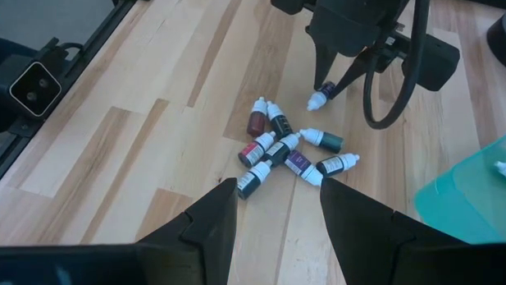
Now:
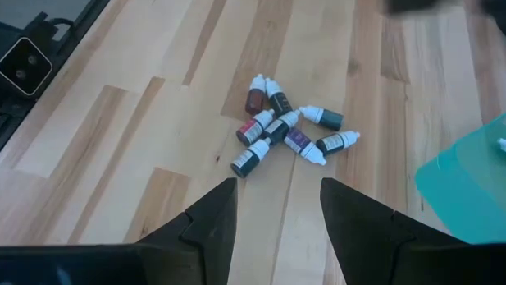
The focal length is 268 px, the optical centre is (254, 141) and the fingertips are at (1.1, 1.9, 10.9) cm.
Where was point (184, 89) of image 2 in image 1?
[187, 110]
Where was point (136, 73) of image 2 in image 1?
[141, 95]
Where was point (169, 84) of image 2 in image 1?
[173, 106]
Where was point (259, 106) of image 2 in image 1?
[261, 128]
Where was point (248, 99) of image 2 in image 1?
[250, 122]
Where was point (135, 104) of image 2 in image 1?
[140, 125]
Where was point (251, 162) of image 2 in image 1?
[252, 184]
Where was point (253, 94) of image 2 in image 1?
[255, 116]
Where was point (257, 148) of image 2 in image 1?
[258, 170]
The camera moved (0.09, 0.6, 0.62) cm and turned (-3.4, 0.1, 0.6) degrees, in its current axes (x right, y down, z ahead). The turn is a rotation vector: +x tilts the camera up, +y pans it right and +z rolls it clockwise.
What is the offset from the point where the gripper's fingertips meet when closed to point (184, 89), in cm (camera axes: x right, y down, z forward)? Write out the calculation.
Same point in image 1: (187, 110)
Lens distortion: small
Corrected for the turn = (187, 110) rotated by (3.4, -0.1, -0.6) degrees = (186, 94)
Shift in y = 94 - 89 = 5 px, too small to triangulate
Estimated depth ≈ 29.9 cm
Right of the camera = (x - centre x) * depth / focal length = (184 - 254) * 29.9 / 268 = -7.8 cm
Down from the camera = (y - centre y) * depth / focal length = (89 - 141) * 29.9 / 268 = -5.8 cm
From the fingertips = (right, down, depth) - fingertips = (-7.8, -5.8, 29.9) - (1.1, 1.9, 10.9) = (-8.9, -7.7, 19.0) cm
Would closing now pinch that exact spot? no
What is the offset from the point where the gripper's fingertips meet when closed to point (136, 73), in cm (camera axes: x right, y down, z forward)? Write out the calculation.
Same point in image 1: (141, 95)
Lens distortion: small
Corrected for the turn = (141, 95) rotated by (3.4, -0.1, -0.6) degrees = (139, 80)
Shift in y = 80 - 73 = 7 px, too small to triangulate
Estimated depth ≈ 30.1 cm
Right of the camera = (x - centre x) * depth / focal length = (136 - 254) * 30.1 / 268 = -13.3 cm
Down from the camera = (y - centre y) * depth / focal length = (73 - 141) * 30.1 / 268 = -7.6 cm
From the fingertips = (right, down, depth) - fingertips = (-13.3, -7.6, 30.1) - (1.1, 1.9, 10.9) = (-14.4, -9.5, 19.2) cm
Would closing now pinch that exact spot? no
